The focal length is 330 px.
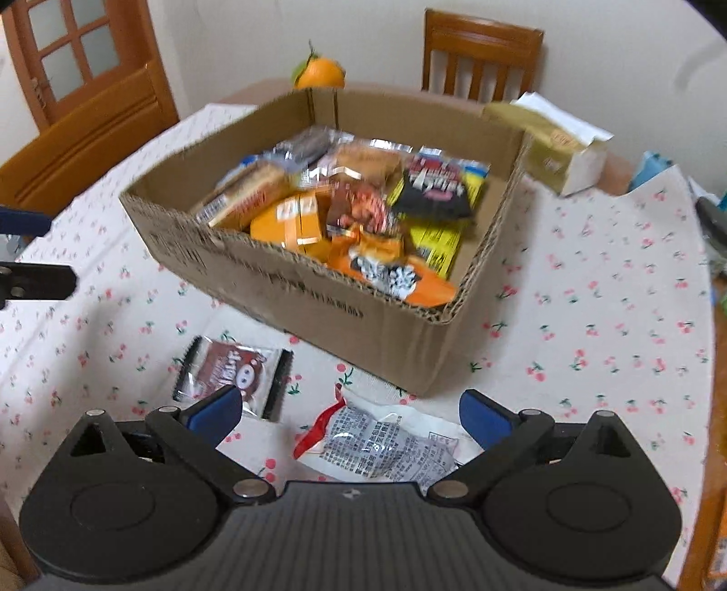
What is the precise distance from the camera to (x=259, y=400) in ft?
0.621

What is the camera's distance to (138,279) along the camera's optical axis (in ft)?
0.847

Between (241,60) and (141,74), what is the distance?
1.145 metres

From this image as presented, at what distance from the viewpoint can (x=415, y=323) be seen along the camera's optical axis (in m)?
0.131

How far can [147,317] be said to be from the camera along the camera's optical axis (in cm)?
23.3

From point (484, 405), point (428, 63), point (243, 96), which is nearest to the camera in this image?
point (484, 405)

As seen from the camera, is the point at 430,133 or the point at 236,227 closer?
the point at 236,227

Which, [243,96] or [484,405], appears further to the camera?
[243,96]

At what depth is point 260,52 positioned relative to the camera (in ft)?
3.831

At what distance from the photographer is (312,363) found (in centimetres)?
20.4

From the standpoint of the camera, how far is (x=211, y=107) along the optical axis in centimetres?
50.7

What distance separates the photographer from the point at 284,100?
30.7cm

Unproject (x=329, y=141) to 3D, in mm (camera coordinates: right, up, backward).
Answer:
(-23, 174, -316)

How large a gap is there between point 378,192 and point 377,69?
1154 mm

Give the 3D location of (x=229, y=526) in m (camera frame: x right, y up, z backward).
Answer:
(-0.020, -0.035, -0.044)

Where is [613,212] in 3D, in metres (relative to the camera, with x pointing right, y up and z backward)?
(0.297, 0.113, -0.287)

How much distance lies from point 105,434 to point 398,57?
1.331 meters

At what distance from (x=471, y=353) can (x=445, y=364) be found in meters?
0.020

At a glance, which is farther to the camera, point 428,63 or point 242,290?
point 428,63

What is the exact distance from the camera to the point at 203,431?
0.317 feet

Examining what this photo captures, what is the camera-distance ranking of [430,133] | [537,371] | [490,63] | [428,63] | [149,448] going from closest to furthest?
1. [149,448]
2. [537,371]
3. [430,133]
4. [490,63]
5. [428,63]

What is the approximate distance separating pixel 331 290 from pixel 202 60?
1948mm

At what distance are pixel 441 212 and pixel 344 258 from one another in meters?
0.080
